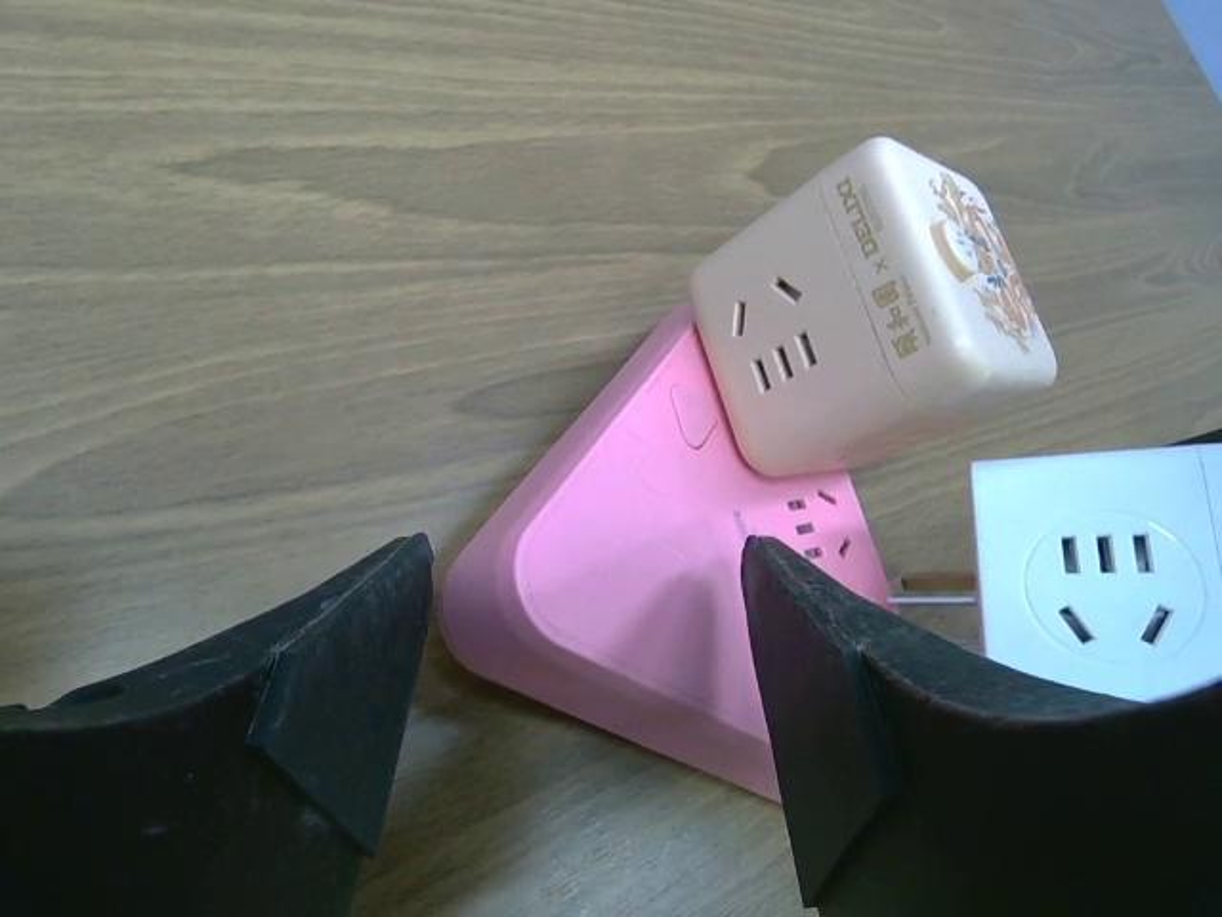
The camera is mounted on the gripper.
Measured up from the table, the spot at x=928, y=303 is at 9 cm.
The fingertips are 4 cm off the table.
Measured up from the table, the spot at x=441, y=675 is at 0 cm.
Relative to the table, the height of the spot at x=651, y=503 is 4 cm.
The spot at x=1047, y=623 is 8 cm above the table.
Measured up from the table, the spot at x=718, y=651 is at 4 cm.
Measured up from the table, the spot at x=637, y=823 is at 0 cm.
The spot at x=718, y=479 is 4 cm above the table.
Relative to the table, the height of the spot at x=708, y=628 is 4 cm.
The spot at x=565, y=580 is 5 cm above the table.
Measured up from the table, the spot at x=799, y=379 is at 6 cm.
